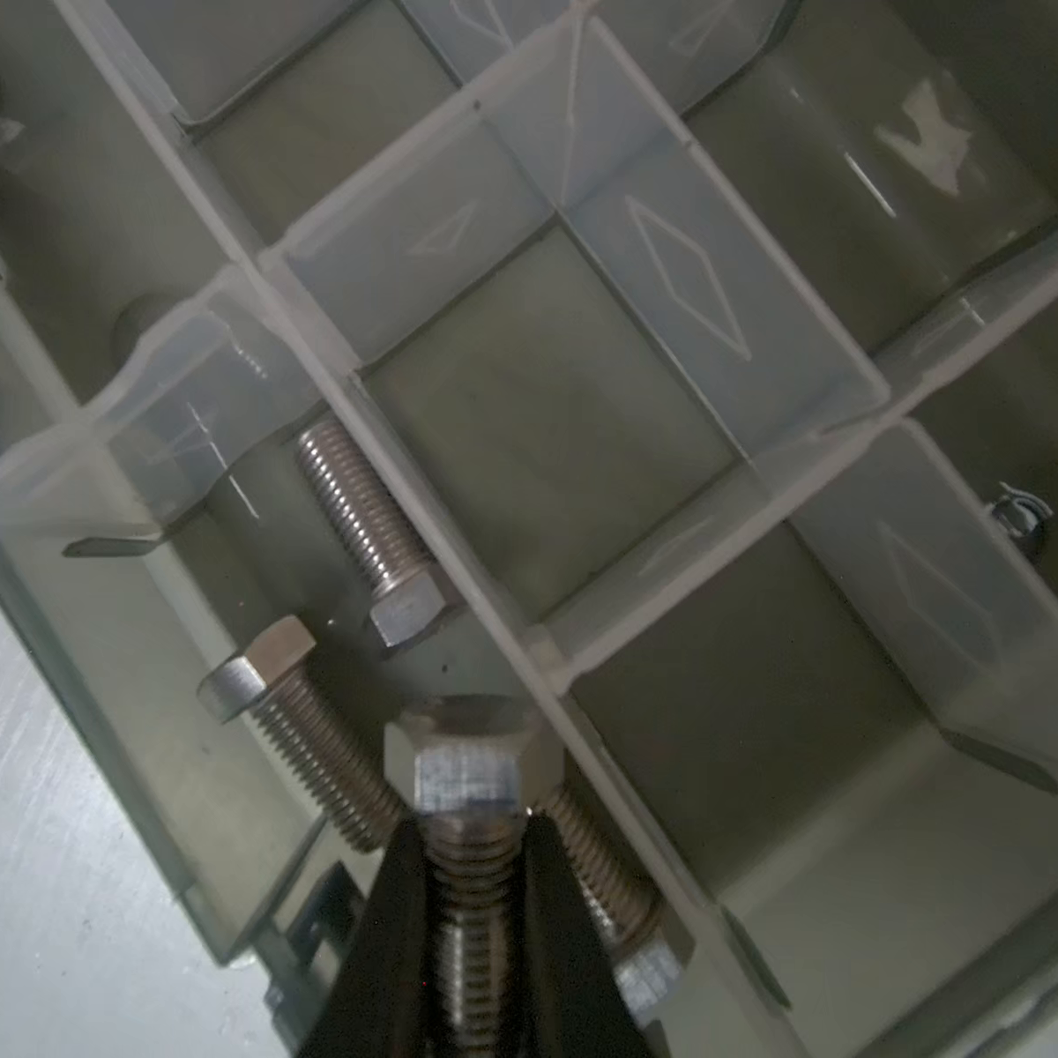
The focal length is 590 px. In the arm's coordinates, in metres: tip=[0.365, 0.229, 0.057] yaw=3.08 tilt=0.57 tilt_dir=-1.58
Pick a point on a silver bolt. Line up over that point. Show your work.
Silver bolt: pixel (470, 751)
Where the gripper would land: (470, 851)
Error right in the image ≈ 0.001 m
Error up in the image ≈ 0.019 m
Image right, in the arm's axes = (cos(yaw), sin(yaw)) = (cos(3.08), sin(3.08)) = (-0.998, 0.062)
Image up, in the arm's axes = (-sin(yaw), cos(yaw)) = (-0.062, -0.998)
Move = error right × image right + error up × image up = 0.001 × (-0.998, 0.062) + 0.019 × (-0.062, -0.998) = (-0.002, -0.019) m
Goal = tip + move = (0.365, 0.229) + (-0.002, -0.019) = (0.363, 0.210) m
Distance to move = √((-0.002)² + (-0.019)²) = 0.019 m
Already lined up (within 0.02 m)? 0.019 < 0.02, so yes
